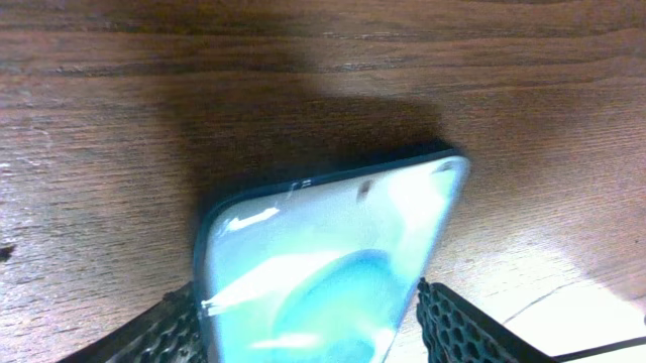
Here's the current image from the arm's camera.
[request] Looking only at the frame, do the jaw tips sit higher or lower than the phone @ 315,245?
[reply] lower
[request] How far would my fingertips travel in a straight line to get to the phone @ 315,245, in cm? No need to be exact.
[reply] ~2 centimeters
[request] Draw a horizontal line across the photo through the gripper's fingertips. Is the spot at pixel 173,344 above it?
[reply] no
